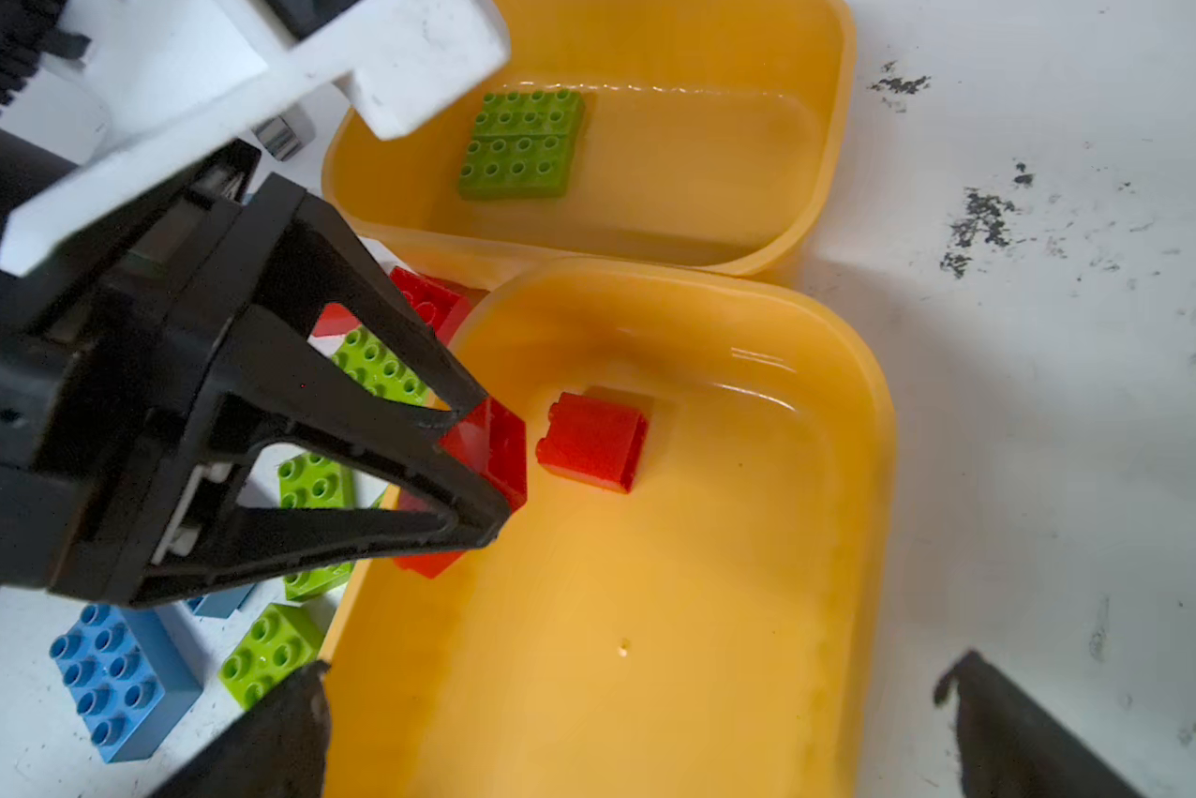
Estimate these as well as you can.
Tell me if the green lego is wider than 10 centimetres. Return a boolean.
False
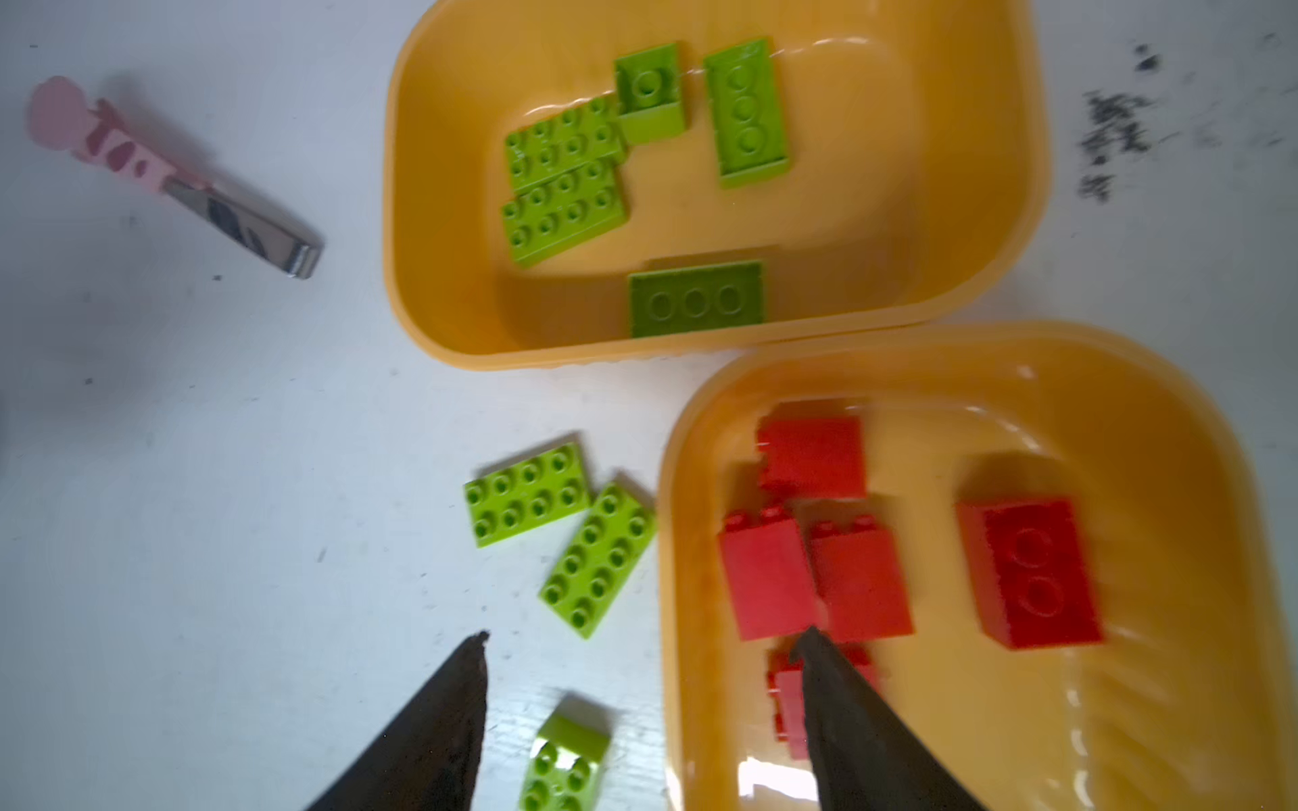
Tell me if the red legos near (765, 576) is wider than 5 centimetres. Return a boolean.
False
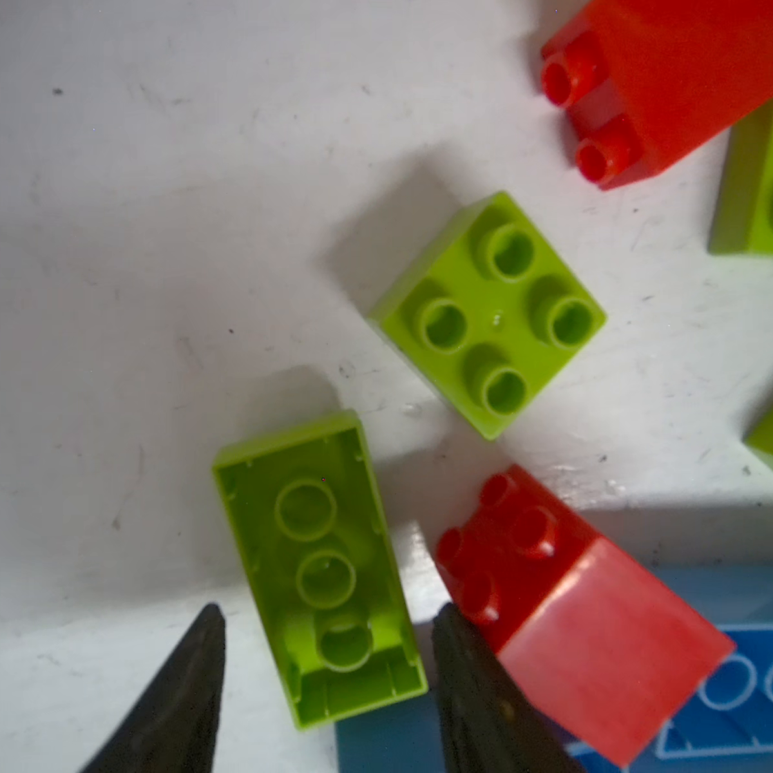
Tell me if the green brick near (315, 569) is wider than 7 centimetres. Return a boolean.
False
